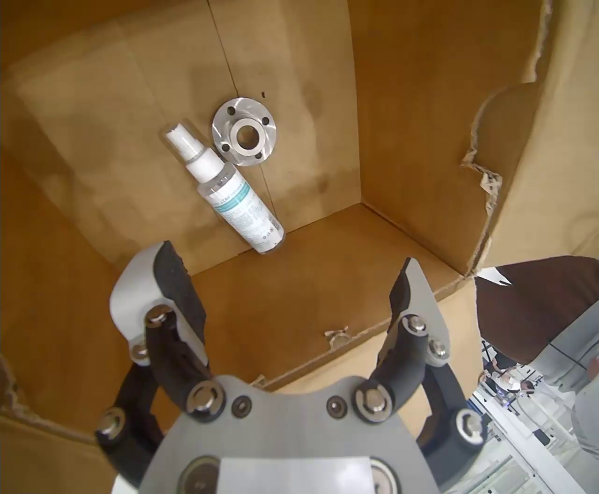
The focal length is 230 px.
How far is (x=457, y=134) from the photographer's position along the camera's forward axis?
141mm

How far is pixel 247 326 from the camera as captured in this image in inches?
7.95

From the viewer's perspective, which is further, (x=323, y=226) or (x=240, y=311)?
(x=323, y=226)

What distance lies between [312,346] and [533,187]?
0.179 m

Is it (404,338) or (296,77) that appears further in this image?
(296,77)

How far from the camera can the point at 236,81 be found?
0.175m

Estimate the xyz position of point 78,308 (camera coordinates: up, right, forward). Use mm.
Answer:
(-43, -153, 152)

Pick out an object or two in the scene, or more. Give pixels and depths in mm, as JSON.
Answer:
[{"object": "white spray bottle", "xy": [229, 188], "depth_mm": 189}, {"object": "round metal flange", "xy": [243, 132], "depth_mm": 195}]

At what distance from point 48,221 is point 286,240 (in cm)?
21.1

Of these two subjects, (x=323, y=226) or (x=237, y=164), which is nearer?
(x=237, y=164)

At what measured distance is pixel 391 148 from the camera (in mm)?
204

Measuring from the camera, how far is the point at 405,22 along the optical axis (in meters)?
0.140

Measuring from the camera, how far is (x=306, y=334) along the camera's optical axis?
0.606ft

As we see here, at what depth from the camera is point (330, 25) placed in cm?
17.6

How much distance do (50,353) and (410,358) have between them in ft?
0.598

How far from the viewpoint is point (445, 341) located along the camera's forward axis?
8.6 cm

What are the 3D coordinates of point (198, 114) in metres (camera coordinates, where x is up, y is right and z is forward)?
(0.110, -0.075, 0.178)

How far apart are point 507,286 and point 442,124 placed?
860 mm
